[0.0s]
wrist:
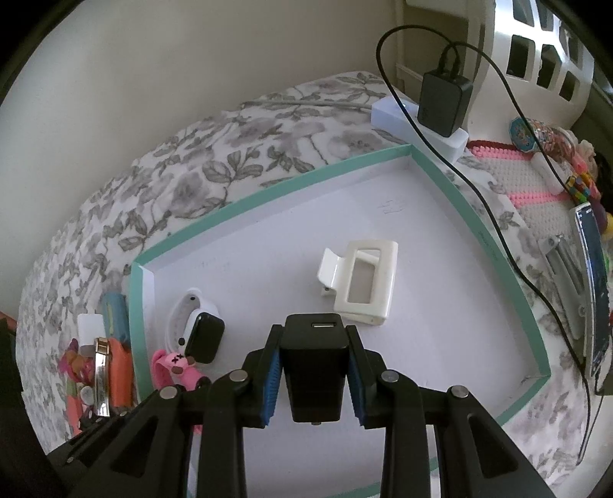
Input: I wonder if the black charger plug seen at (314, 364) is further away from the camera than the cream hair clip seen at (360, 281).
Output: No.
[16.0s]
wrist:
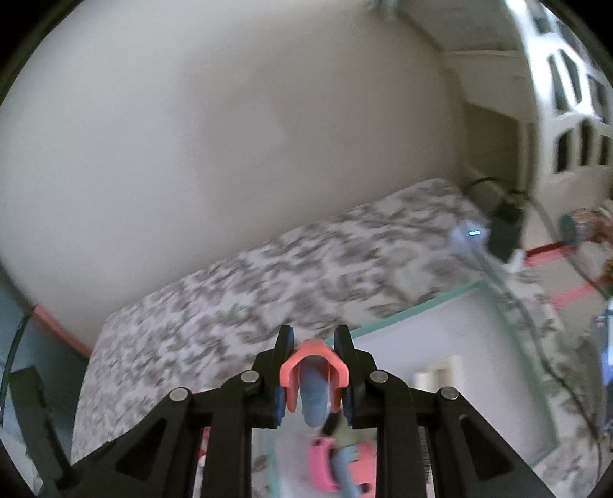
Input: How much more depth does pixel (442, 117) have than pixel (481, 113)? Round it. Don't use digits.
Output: Eight centimetres.
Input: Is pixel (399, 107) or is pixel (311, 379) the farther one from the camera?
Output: Pixel (399, 107).
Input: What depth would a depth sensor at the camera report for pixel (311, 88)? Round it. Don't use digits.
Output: Thirty-five centimetres.
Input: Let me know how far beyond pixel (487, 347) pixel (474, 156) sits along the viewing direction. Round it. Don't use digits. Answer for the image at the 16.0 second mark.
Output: Nineteen centimetres.
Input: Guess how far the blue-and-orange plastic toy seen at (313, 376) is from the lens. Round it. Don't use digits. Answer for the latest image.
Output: Nine centimetres.
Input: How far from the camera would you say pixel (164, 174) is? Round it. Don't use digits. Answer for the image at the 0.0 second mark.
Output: Twenty-eight centimetres.
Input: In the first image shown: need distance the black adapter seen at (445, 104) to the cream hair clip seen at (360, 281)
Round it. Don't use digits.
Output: Nineteen centimetres.
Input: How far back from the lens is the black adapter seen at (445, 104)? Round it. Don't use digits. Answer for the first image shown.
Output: Fifteen centimetres.
